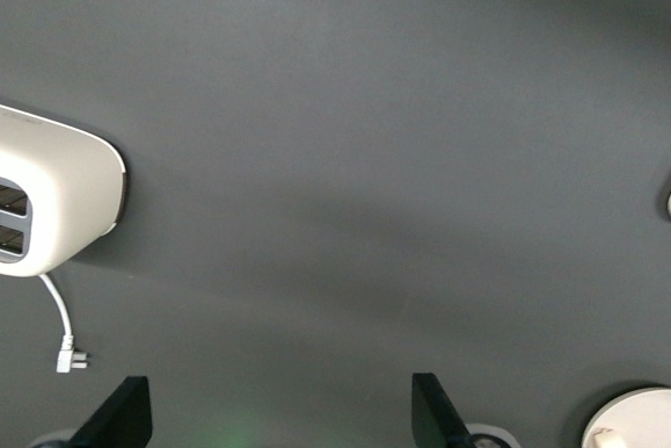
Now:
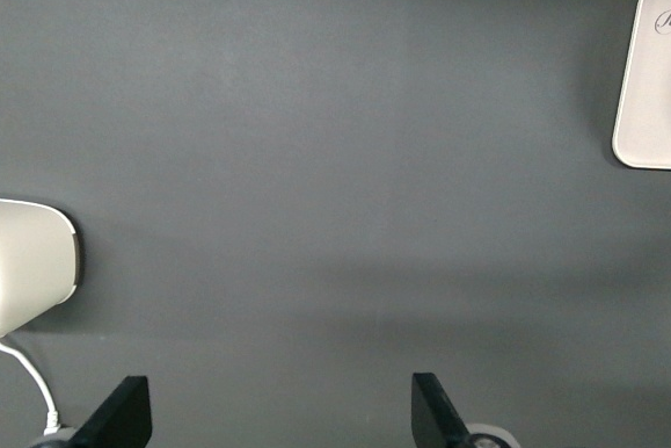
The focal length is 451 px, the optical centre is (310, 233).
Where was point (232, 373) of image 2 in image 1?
[251, 333]
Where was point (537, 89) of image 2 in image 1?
[617, 129]
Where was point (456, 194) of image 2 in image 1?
[508, 212]
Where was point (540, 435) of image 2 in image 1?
[517, 438]
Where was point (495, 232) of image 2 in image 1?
[534, 256]
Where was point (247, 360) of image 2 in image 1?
[268, 324]
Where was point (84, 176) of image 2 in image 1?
[142, 115]
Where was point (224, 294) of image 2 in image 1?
[261, 259]
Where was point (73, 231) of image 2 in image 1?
[123, 170]
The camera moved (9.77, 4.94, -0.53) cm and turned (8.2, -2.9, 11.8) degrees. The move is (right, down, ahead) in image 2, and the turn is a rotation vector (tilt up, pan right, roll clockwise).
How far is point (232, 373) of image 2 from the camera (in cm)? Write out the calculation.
Same point in image 1: (251, 333)
Lens distortion: small
With the camera's turn undone = (251, 333) rotated by (-8.2, 2.9, -11.8) degrees = (301, 411)
Shift in x = 301 − 232 = 69 px
Pixels from centre = 301 − 310 = -9 px
Depth = (focal length × move right − pixels from centre × move ahead) ÷ shift = (451 × 9.77 − (-9) × (-0.53)) ÷ 69 = (4406.27 − 4.77) ÷ 69 = 4401.5 ÷ 69 = 63.8 cm
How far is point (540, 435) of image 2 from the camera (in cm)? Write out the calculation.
Same point in image 1: (517, 438)
Lens distortion: small
With the camera's turn undone = (517, 438) rotated by (-8.2, 2.9, -11.8) degrees = (611, 473)
Shift in x = 611 − 540 = 71 px
Pixels from centre = 611 − 310 = 301 px
Depth = (focal length × move right − pixels from centre × move ahead) ÷ shift = (451 × 9.77 − 301 × (-0.53)) ÷ 71 = (4406.27 − (-159.53)) ÷ 71 = 4565.8 ÷ 71 = 64.3 cm
